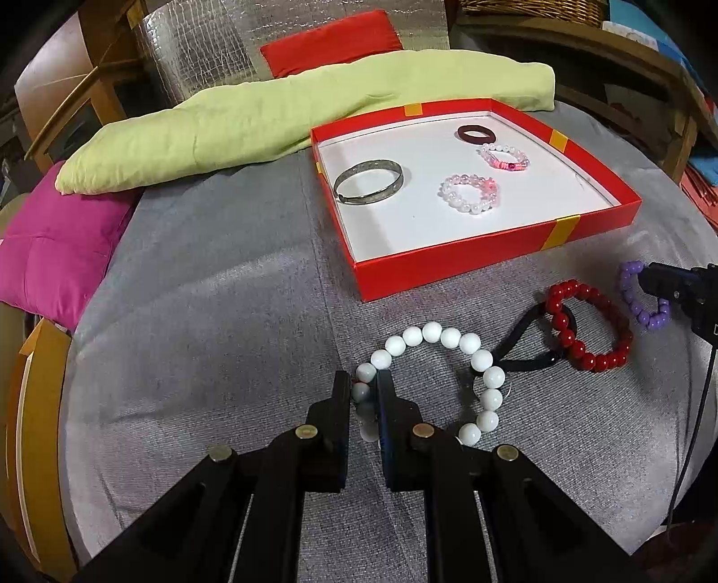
So how far away from us is the pale green cushion at (x=269, y=125) in this picture?
Answer:
11.4in
how far past pixel (x=416, y=279) is pixel (x=191, y=331), depth-wise
Answer:
1.0in
I want to know how far pixel (x=573, y=305) is from the camera.
Answer:
5.0in
the depth at pixel (x=324, y=491)?
Answer:
2.7in
How distant is pixel (x=191, y=331) from pixel (x=202, y=160)?
Answer:
10.2in
The pale green cushion at (x=269, y=125) and pixel (x=354, y=233): distance?
Answer:
9.4in
Pixel (x=354, y=233) vs pixel (x=202, y=160): is the first one nearer the camera? (Y/N)
Answer:
Y
